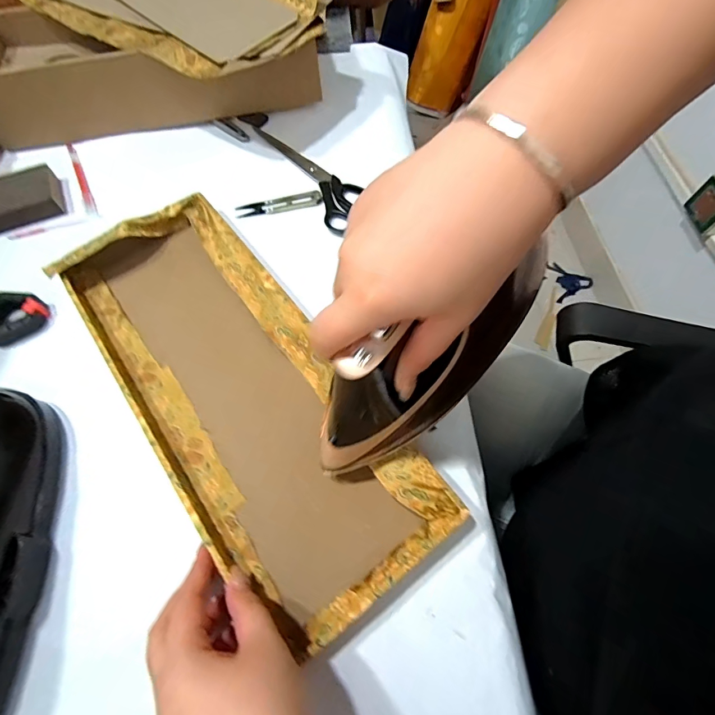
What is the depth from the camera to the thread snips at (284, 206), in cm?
49.4
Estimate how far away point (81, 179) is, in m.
0.528
